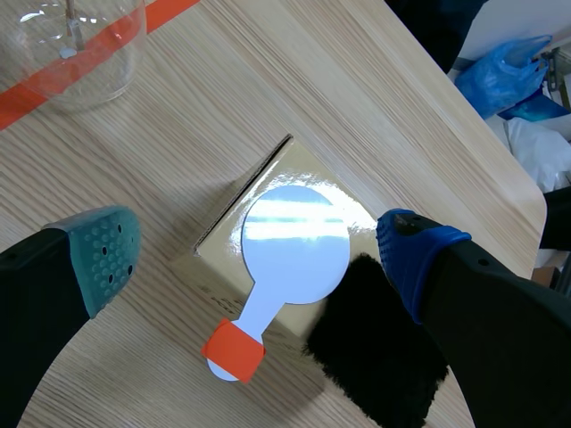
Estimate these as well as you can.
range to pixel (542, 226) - 0.515 metres
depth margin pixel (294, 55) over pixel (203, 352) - 0.195 metres
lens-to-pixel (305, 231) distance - 0.209 metres
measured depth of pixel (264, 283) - 0.192 metres
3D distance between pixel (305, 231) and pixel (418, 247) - 0.112 metres
